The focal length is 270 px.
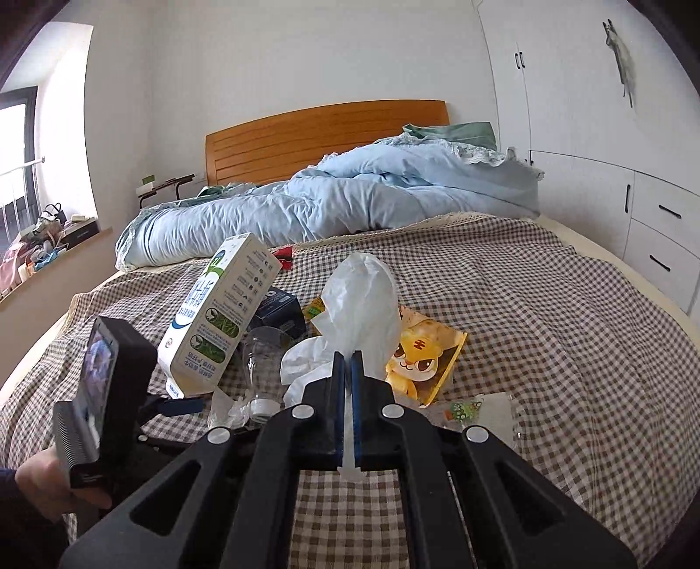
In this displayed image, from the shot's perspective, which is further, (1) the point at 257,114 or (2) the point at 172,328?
(1) the point at 257,114

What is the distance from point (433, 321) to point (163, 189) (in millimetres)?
2002

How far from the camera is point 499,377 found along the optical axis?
0.26m

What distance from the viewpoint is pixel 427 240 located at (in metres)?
0.60

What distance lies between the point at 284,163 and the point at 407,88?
102.8 centimetres

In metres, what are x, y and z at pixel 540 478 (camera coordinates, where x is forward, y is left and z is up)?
(0.044, -0.051, -0.050)

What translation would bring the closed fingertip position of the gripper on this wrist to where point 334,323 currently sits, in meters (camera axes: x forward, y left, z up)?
(0.003, 0.008, 0.020)

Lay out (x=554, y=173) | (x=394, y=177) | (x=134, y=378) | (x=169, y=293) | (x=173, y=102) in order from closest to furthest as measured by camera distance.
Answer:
(x=134, y=378) < (x=169, y=293) < (x=394, y=177) < (x=554, y=173) < (x=173, y=102)

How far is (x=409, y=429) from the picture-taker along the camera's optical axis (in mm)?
72

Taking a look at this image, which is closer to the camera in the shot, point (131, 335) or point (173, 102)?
point (131, 335)

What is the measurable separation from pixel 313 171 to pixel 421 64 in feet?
4.47

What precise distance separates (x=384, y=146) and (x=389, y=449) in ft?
2.59

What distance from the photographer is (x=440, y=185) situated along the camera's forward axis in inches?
25.33

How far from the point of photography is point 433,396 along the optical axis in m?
0.21

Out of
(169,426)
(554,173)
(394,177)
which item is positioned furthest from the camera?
(554,173)

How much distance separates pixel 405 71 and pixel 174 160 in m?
1.89

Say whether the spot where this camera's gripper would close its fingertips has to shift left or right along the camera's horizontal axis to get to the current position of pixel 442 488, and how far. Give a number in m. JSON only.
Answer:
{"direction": "right", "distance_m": 0.021}

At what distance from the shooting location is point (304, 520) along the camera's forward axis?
14.8 cm

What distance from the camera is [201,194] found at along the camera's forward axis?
1064 mm

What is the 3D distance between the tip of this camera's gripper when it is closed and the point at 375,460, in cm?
6.4

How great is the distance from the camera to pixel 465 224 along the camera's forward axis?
0.58 meters

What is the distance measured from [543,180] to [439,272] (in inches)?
54.23

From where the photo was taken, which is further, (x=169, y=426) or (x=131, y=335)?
(x=169, y=426)

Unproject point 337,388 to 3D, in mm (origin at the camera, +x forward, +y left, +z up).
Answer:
(96, 4, -36)

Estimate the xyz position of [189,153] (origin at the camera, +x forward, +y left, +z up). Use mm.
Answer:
(1639, 1241, 1068)

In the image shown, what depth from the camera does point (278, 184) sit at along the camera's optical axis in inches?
48.01

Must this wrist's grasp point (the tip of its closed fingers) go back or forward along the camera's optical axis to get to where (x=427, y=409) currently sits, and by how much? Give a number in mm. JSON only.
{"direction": "forward", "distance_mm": 58}
